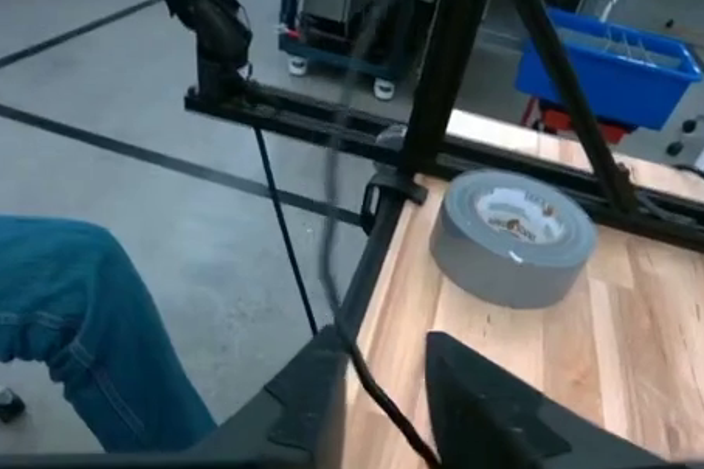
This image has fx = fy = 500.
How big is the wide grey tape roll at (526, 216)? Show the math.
Real size ≈ 12.2 cm
Edge pixels: (442, 205), (578, 273)
Size in pixels = √((578 − 442)² + (273 − 205)²) = 152 px
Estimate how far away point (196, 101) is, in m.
0.58
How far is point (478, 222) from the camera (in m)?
0.42
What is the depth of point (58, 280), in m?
0.53
